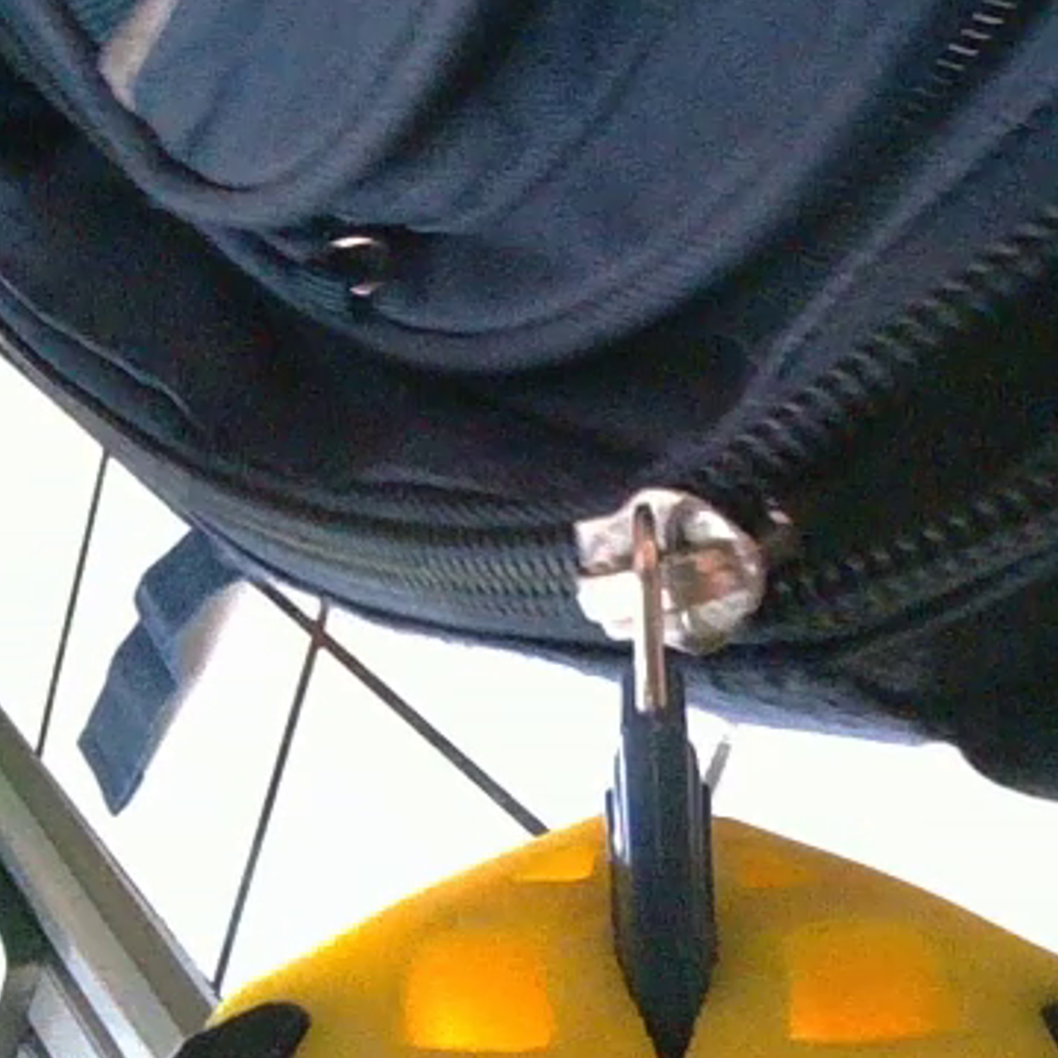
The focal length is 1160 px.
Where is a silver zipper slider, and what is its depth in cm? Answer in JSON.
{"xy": [709, 556], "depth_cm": 9.7}
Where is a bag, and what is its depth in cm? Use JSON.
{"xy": [997, 174], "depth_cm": 9.1}
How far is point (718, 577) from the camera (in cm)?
9.7
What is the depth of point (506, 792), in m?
0.216
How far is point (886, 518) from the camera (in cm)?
9.4
